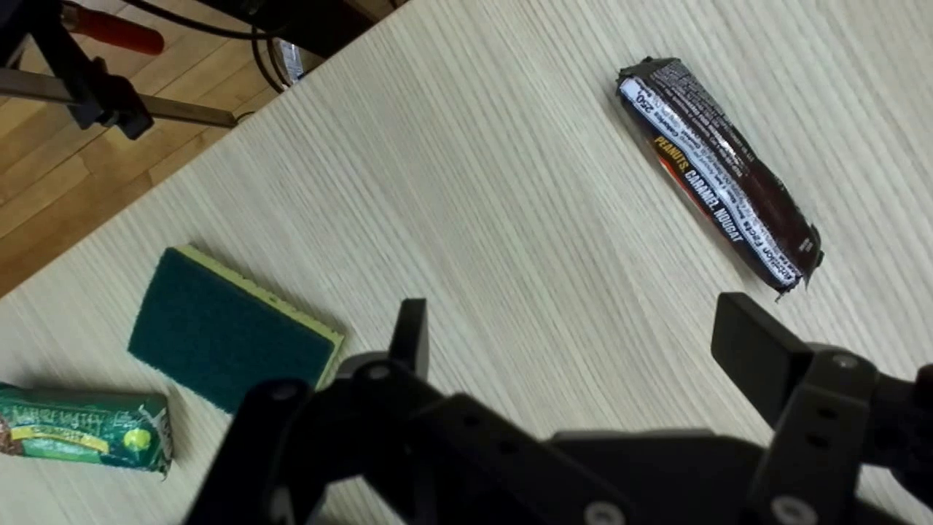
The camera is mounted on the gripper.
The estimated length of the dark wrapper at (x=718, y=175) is 12.3cm.
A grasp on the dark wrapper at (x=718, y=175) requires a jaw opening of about 3.3cm.
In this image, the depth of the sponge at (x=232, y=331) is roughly 29.3cm.
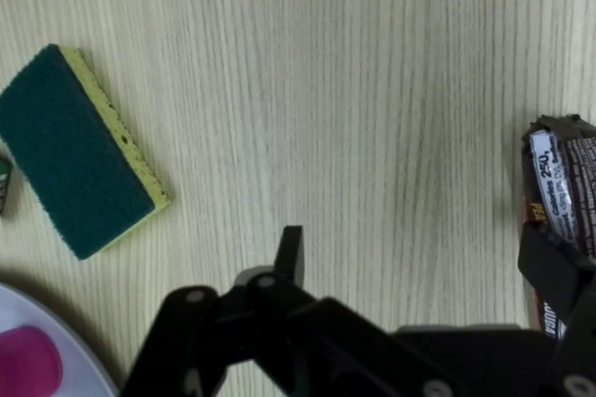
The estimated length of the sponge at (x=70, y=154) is 11.3cm.
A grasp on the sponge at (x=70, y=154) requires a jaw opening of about 6.9cm.
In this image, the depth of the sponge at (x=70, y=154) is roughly 23.2cm.
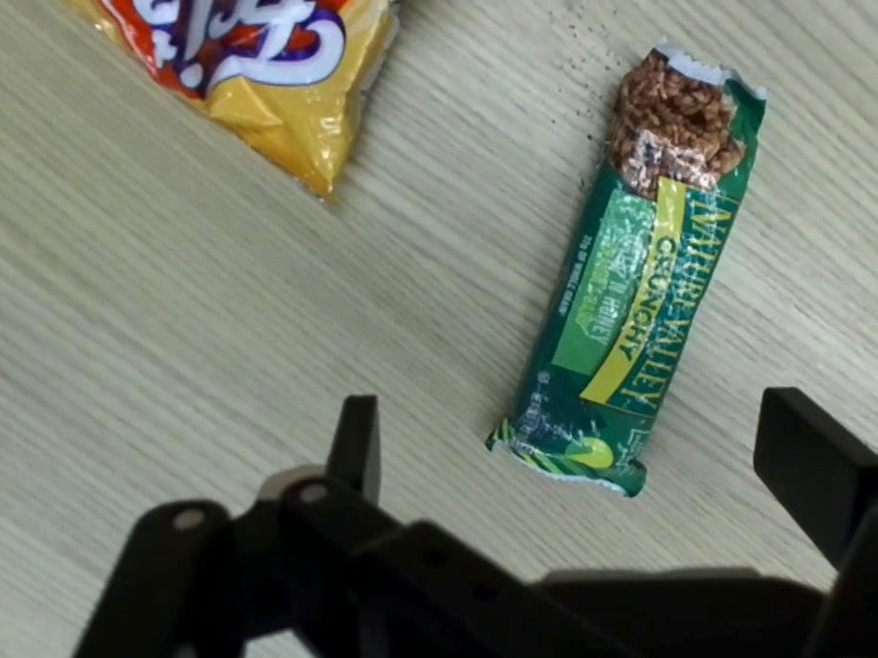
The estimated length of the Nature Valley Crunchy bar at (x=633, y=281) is 12.3cm.
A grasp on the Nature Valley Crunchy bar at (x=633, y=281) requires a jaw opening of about 4.0cm.
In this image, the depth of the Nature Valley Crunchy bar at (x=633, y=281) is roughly 20.1cm.
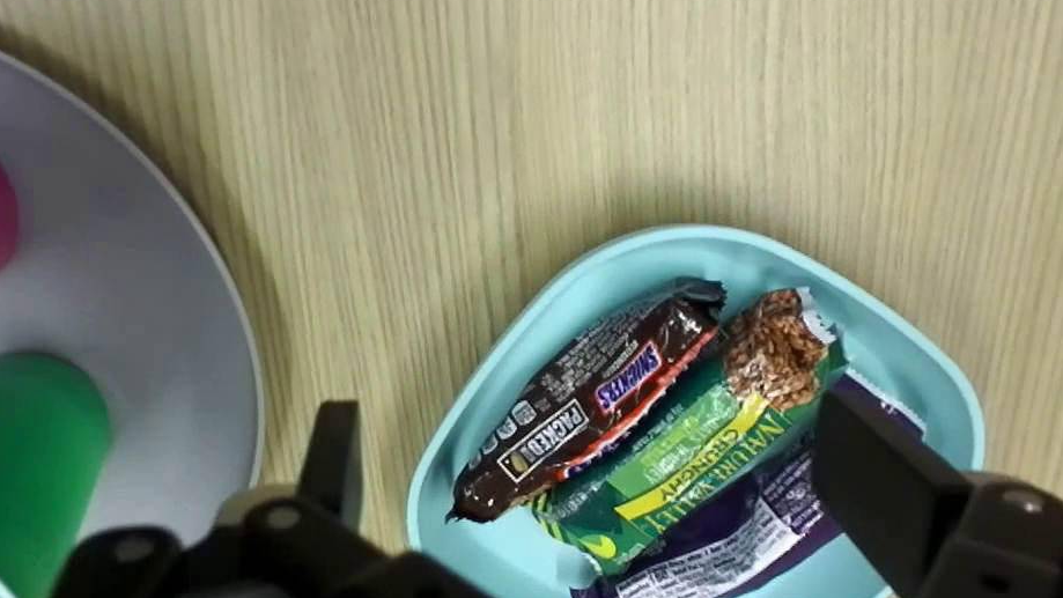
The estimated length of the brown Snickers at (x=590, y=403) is 12.5cm.
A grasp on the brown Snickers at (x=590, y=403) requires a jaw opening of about 3.7cm.
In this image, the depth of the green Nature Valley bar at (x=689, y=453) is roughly 30.2cm.
